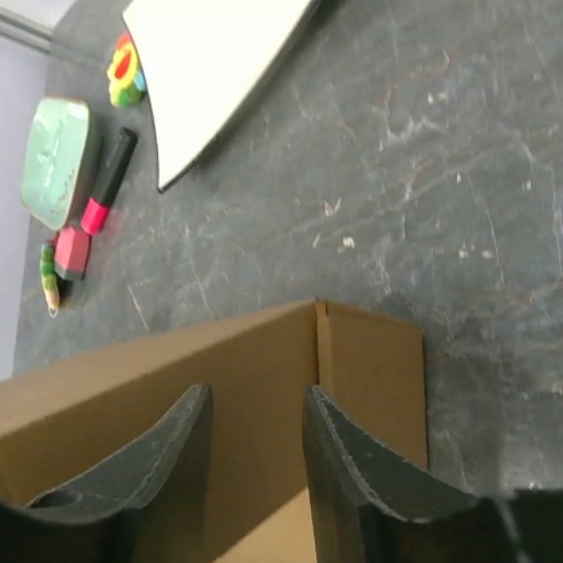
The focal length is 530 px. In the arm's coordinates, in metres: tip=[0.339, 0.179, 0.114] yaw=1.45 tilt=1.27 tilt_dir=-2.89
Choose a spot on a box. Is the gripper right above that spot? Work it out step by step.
Box: at (12, 439)
Where the gripper would land: (448, 408)
Error right in the image ~ -0.005 m
Error up in the image ~ -0.012 m
Image right, in the arm's axes = (cos(yaw), sin(yaw)) = (cos(1.45), sin(1.45)) = (0.121, 0.993)
Image up, in the arm's axes = (-sin(yaw), cos(yaw)) = (-0.993, 0.121)
Move = error right * image right + error up * image up = -0.005 * (0.121, 0.993) + (-0.012) * (-0.993, 0.121) = (0.011, -0.006) m
Target = tip + move = (0.339, 0.179) + (0.011, -0.006) = (0.350, 0.173) m
Distance to move = sqrt(0.011**2 + (-0.006)**2) = 0.013 m
Lined up (within 0.02 m)? 0.013 < 0.02, so yes
